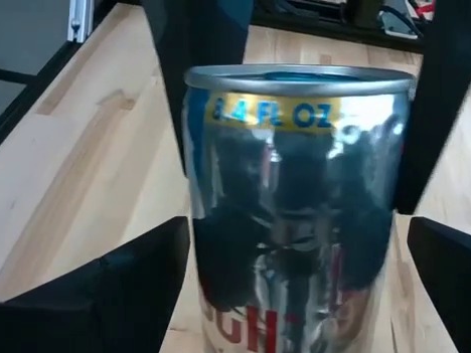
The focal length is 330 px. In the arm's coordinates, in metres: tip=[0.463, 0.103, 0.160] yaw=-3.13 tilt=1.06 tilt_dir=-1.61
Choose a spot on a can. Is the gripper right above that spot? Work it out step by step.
Can: at (293, 134)
Where the gripper would land: (270, 348)
Error right in the image ≈ -0.013 m, ignoring height (the point only appears right of the landing spot because of the viewpoint)
Error up in the image ≈ -0.016 m, ignoring height (the point only appears above the landing spot because of the viewpoint)
Image right, in the arm's axes = (cos(yaw), sin(yaw)) = (cos(-3.13), sin(-3.13)) = (-1.000, -0.012)
Image up, in the arm's axes = (-sin(yaw), cos(yaw)) = (0.012, -1.000)
Move = error right × image right + error up × image up = -0.013 × (-1.000, -0.012) + (-0.016) × (0.012, -1.000) = (0.013, 0.016) m
New position = tip + move = (0.463, 0.103) + (0.013, 0.016) = (0.476, 0.119) m
Length of the move = √(0.013² + 0.016²) = 0.021 m
Lined up (within 0.02 m)? 0.021 ≥ 0.02, so no
